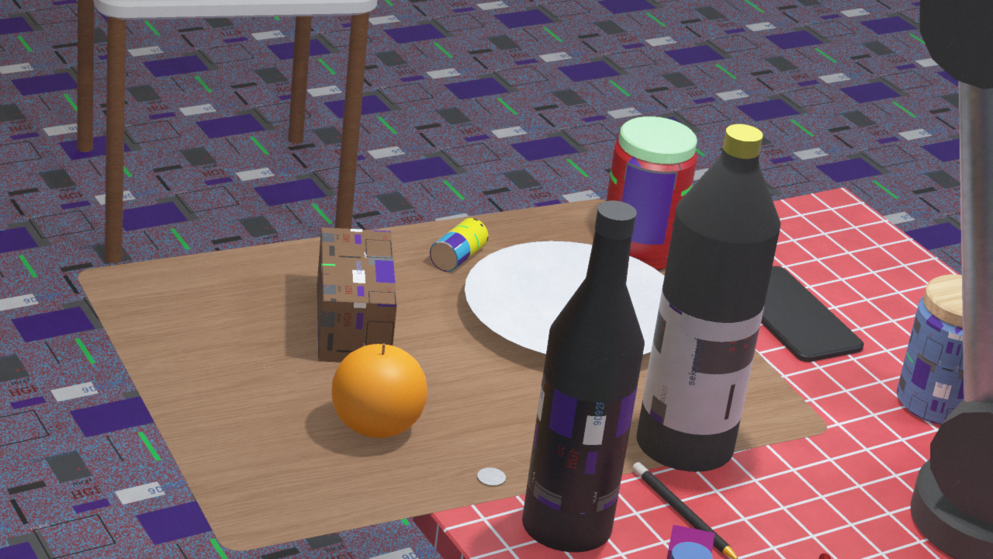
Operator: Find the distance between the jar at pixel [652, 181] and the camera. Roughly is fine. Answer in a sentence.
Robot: The camera's distance to the jar at pixel [652, 181] comes out to 7 ft.
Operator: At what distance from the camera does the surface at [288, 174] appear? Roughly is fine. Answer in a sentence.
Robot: From where the picture was taken, the surface at [288, 174] is about 12 ft away.
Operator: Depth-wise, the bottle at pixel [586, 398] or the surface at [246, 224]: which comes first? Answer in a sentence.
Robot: Of the two, the bottle at pixel [586, 398] and the surface at [246, 224], the one nearest the camera is the bottle at pixel [586, 398].
